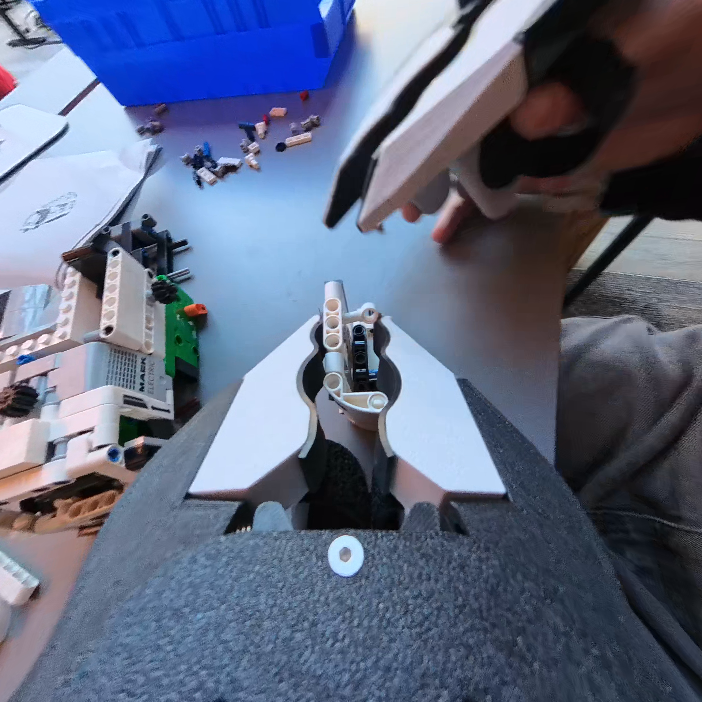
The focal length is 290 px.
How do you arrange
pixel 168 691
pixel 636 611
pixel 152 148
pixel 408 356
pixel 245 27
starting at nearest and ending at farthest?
pixel 168 691 → pixel 408 356 → pixel 636 611 → pixel 245 27 → pixel 152 148

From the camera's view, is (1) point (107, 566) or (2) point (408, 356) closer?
(1) point (107, 566)

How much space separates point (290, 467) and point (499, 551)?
0.147ft

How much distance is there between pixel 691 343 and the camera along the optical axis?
10.26 inches

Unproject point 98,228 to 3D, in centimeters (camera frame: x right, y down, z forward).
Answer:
(-21.9, -10.6, 25.5)

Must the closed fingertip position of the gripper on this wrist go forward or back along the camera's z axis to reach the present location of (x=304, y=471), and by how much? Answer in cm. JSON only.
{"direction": "back", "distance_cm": 8.2}

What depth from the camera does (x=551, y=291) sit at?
0.570ft

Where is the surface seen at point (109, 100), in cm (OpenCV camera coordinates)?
(-31.3, -32.5, 38.2)

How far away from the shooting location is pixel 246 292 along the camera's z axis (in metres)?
0.211

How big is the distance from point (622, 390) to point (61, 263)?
1.565 ft

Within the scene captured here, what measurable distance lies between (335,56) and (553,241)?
33.4cm

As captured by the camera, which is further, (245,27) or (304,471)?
(245,27)

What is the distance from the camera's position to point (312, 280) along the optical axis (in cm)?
20.7

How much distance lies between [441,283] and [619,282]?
3.603 feet

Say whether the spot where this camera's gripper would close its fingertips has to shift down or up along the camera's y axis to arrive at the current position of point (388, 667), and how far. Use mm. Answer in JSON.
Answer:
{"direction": "down", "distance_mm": 56}

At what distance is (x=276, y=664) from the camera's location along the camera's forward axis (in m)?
0.039

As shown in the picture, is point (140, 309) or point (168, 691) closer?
point (168, 691)

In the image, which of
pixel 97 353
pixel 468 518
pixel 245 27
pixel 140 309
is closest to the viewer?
pixel 468 518

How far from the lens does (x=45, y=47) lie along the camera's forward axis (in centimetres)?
287.7

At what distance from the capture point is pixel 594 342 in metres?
0.295

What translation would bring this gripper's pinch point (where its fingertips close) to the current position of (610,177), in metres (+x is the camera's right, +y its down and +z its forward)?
(0.140, -0.079, 0.006)

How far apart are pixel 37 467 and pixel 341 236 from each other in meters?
0.201

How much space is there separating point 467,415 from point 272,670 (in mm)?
66

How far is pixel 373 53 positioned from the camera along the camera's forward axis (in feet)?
1.055

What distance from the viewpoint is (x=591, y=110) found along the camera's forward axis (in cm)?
10.5

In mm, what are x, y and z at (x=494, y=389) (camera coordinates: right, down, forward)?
(76, 20, 156)

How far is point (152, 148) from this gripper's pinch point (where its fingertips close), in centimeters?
32.1
